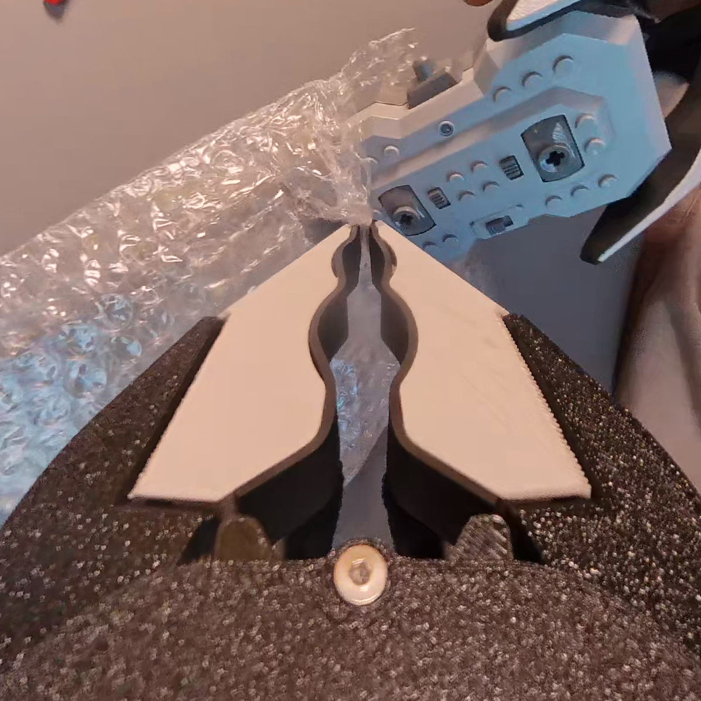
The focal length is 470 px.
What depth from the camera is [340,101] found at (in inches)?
5.73

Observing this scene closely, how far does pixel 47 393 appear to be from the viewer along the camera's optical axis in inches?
5.37

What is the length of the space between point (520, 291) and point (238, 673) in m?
0.229

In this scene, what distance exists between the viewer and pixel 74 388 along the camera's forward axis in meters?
0.139

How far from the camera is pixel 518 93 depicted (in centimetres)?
11.5

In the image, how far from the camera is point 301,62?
0.164 m

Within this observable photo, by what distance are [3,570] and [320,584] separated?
1.51 inches

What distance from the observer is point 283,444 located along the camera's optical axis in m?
0.074

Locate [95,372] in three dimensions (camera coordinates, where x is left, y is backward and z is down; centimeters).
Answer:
(7.1, -14.0, 0.4)

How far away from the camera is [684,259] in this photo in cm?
28.5

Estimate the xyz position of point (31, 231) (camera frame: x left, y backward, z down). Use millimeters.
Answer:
(89, -133, -35)

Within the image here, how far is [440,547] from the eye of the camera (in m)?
0.219

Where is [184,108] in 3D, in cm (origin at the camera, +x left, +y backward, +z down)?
(5.4, -14.7, -8.1)

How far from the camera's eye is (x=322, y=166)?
0.142 metres
